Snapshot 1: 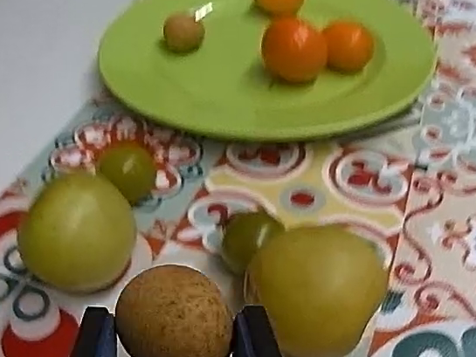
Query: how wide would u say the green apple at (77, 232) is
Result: 1.7 inches
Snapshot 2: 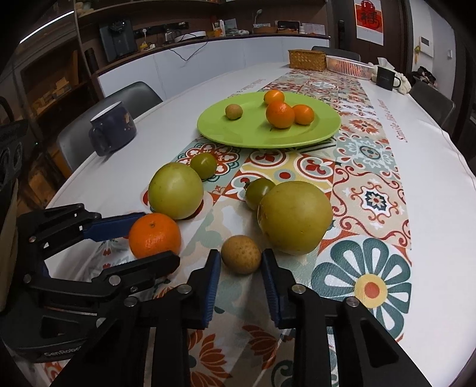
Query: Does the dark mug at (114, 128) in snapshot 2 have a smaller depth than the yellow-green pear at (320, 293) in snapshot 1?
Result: no
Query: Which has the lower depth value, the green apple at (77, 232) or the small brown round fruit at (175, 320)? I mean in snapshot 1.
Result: the small brown round fruit
